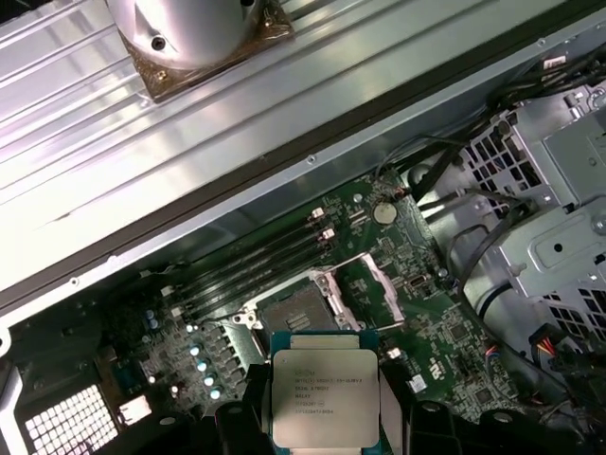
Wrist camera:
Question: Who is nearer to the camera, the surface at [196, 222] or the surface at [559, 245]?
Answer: surface at [196, 222]

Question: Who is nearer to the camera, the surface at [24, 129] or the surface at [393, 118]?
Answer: surface at [393, 118]

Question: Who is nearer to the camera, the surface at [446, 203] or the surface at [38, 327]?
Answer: surface at [38, 327]

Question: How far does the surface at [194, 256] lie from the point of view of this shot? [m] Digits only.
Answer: 0.338

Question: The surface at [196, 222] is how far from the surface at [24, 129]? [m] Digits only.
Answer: 0.320

